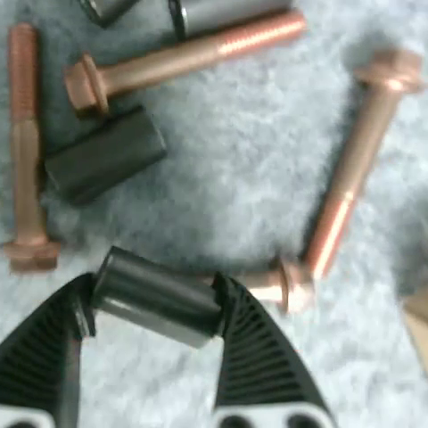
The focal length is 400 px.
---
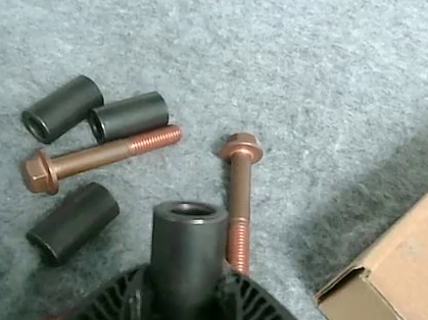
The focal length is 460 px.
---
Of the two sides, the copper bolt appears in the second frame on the left.
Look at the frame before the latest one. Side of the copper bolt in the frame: left.
